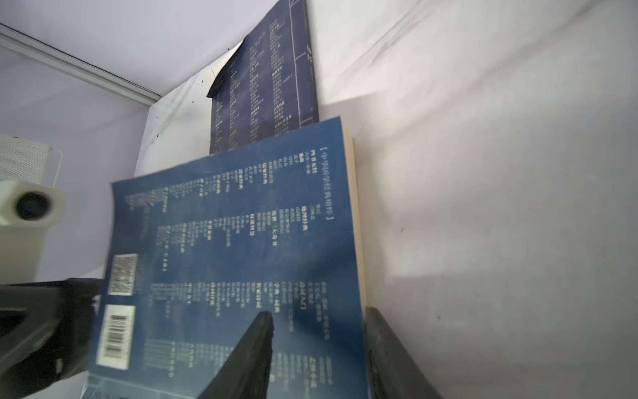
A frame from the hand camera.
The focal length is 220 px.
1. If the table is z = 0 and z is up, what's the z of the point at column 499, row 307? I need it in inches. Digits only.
0.0
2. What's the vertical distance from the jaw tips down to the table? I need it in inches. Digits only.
0.9
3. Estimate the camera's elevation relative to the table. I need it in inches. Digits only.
4.0
